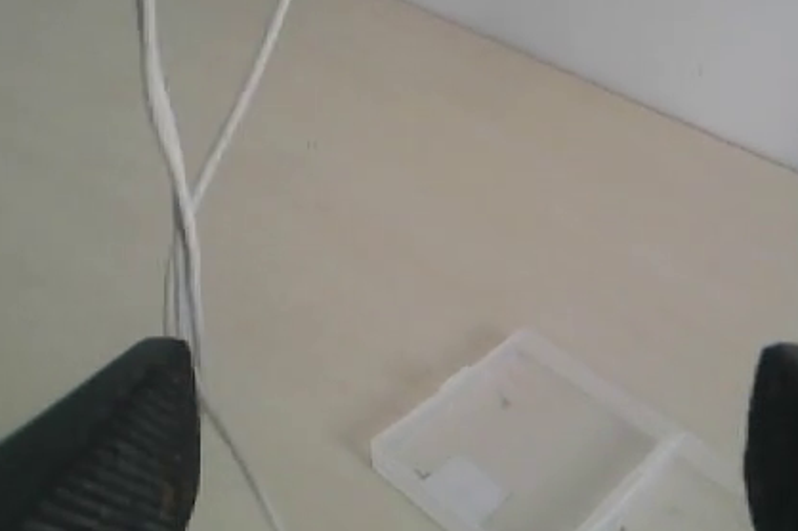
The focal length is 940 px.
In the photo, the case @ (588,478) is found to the right of the gripper.
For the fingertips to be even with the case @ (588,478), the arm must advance 23.9 cm.
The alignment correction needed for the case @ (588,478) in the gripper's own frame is 5.5 cm right and 21.2 cm down.
